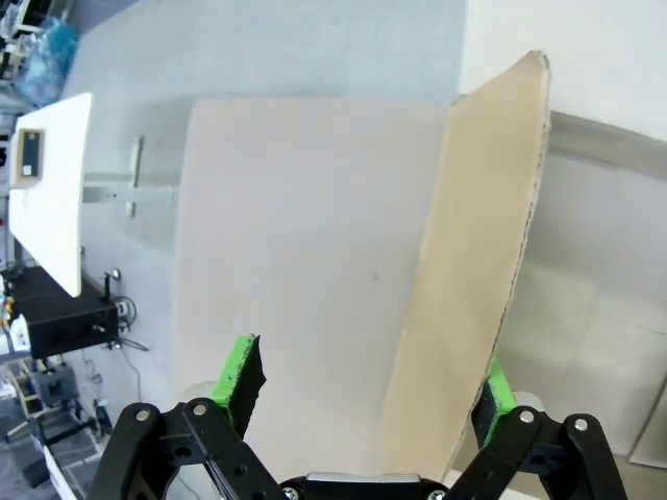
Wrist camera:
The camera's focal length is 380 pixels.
Taking depth into account, the point at (63, 152) and the point at (177, 57) are 1.045 m apart.
Looking at the point at (355, 163) and the point at (168, 219), the one further back is the point at (168, 219).
From the lens, the point at (62, 28) is about 2.113 m away.
Between the point at (536, 34) and the point at (177, 57), the one lying at greater depth is the point at (177, 57).
